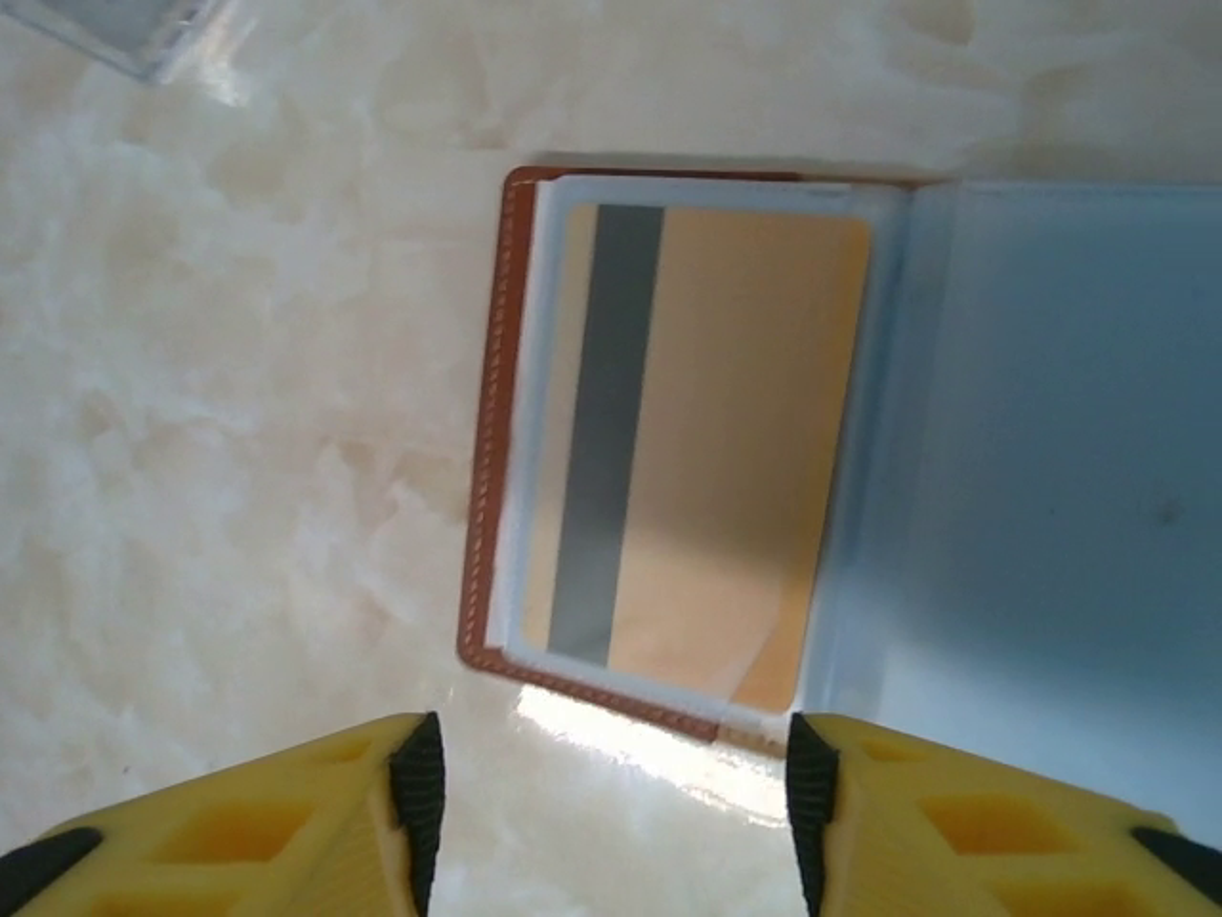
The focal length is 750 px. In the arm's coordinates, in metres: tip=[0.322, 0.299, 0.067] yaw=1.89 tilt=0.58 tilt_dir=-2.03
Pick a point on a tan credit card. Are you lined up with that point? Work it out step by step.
Tan credit card: at (726, 421)
Going straight down, the gripper lands at: (720, 651)
Offset right in the picture ≈ 0.001 m
Offset up in the picture ≈ 0.041 m
Picture right, in the arm's axes = (cos(yaw), sin(yaw)) = (cos(1.89), sin(1.89)) = (-0.314, 0.949)
Picture up, in the arm's axes = (-sin(yaw), cos(yaw)) = (-0.949, -0.314)
Move = offset right × picture right + offset up × picture up = 0.001 × (-0.314, 0.949) + 0.041 × (-0.949, -0.314) = (-0.039, -0.012) m
New position = tip + move = (0.322, 0.299) + (-0.039, -0.012) = (0.283, 0.287) m
Distance to move = √((-0.039)² + (-0.012)²) = 0.041 m
Lined up (within 0.02 m)? 0.041 ≥ 0.02, so no
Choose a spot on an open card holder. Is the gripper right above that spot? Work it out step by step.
Open card holder: at (493, 440)
Going straight down, the gripper lands at: (720, 651)
Offset right in the picture ≈ -0.048 m
Offset up in the picture ≈ 0.037 m
Picture right, in the arm's axes = (cos(yaw), sin(yaw)) = (cos(1.89), sin(1.89)) = (-0.314, 0.949)
Picture up, in the arm's axes = (-sin(yaw), cos(yaw)) = (-0.949, -0.314)
Move = offset right × picture right + offset up × picture up = -0.048 × (-0.314, 0.949) + 0.037 × (-0.949, -0.314) = (-0.020, -0.057) m
New position = tip + move = (0.322, 0.299) + (-0.020, -0.057) = (0.302, 0.242) m
Distance to move = √((-0.020)² + (-0.057)²) = 0.060 m
Lined up (within 0.02 m)? 0.060 ≥ 0.02, so no
